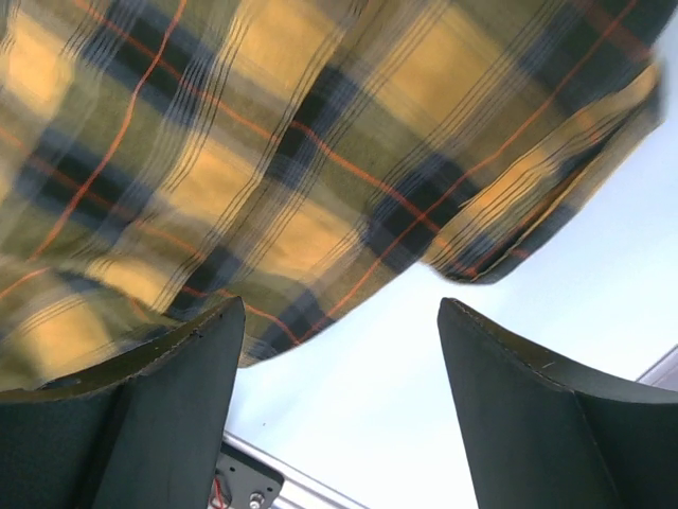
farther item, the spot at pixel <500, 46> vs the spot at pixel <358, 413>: spot at pixel <358, 413>
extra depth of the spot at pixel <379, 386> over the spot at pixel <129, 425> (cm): 25.7
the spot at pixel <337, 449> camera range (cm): 36.8
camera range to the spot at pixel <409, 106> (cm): 22.0
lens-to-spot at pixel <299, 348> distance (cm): 33.1
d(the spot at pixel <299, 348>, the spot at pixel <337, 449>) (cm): 11.0
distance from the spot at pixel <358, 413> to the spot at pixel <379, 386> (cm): 3.6
